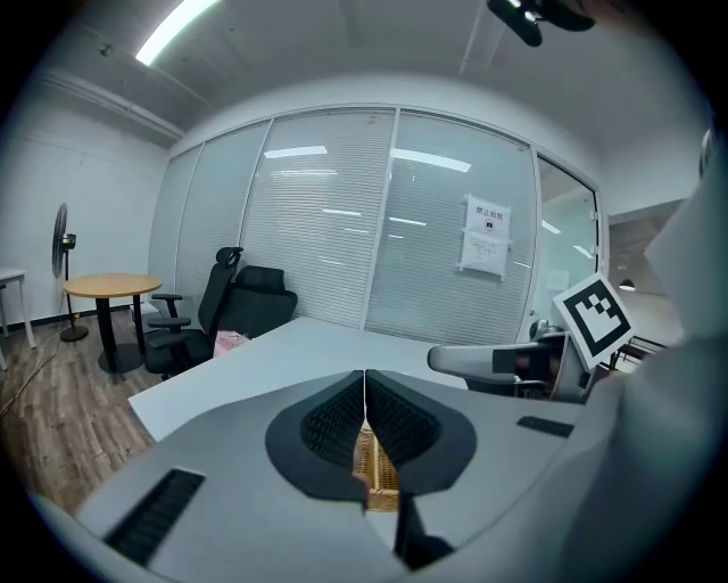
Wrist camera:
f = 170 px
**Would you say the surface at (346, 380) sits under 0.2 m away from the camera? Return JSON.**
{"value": true}

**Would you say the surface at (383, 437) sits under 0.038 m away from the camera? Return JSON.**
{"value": false}

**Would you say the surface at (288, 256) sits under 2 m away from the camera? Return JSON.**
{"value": true}

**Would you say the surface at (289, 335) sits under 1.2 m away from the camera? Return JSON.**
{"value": true}

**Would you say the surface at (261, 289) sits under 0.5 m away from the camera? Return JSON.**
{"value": false}

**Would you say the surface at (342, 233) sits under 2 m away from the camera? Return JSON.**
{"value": true}

